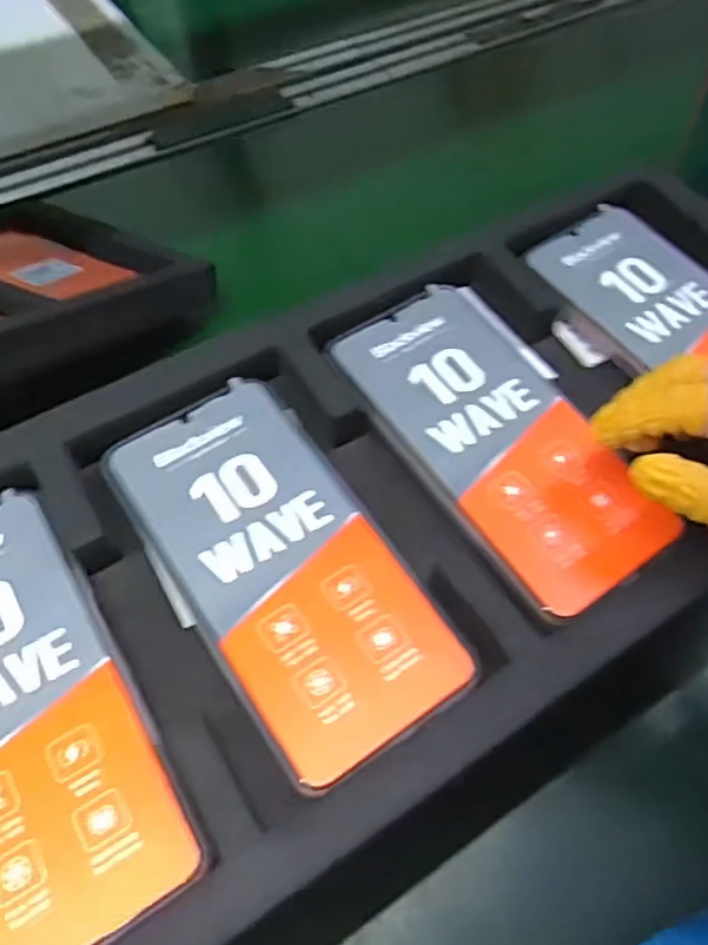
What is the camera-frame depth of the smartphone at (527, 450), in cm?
33.5
